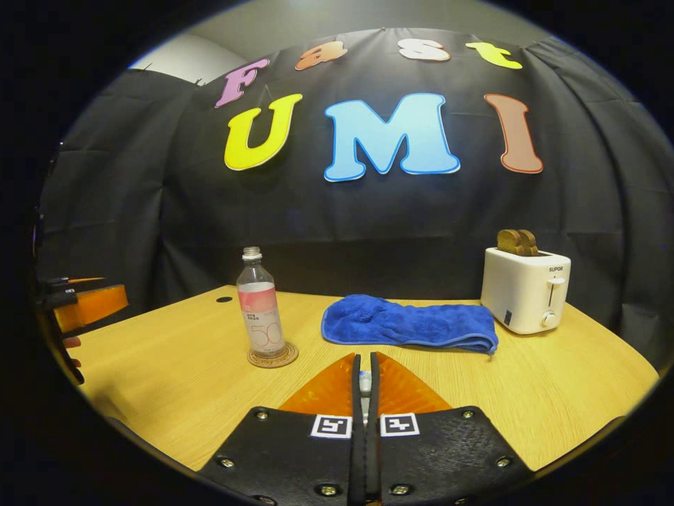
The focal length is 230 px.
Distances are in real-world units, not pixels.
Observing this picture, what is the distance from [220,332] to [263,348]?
17.5 centimetres

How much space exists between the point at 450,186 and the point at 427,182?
0.057m

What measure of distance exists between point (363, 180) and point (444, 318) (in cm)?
41.0

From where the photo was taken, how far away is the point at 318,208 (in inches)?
23.29

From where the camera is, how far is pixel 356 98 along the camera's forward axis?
518mm

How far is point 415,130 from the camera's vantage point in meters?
0.472

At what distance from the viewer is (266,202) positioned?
64.4 centimetres

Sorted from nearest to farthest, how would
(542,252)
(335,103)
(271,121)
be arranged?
(542,252)
(335,103)
(271,121)

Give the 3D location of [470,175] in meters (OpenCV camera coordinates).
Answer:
(0.319, -0.221, 0.446)

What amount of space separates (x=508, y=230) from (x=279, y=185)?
60.7 cm

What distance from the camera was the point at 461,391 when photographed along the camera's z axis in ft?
0.622

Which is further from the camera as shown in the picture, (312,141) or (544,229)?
(312,141)

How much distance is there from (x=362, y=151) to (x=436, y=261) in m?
0.373

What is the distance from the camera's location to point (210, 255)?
0.761 meters

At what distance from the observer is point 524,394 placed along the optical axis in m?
0.137

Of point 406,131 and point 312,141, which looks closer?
point 406,131

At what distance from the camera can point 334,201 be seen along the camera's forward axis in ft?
1.881

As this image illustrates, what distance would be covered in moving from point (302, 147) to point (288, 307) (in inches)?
20.00

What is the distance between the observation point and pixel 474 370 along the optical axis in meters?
0.225

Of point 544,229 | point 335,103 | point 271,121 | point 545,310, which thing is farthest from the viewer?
point 271,121

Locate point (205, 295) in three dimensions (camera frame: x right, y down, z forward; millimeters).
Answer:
(-476, 164, 688)

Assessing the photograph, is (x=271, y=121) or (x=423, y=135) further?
(x=271, y=121)

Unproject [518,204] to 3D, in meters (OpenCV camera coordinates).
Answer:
(0.449, -0.145, 0.414)
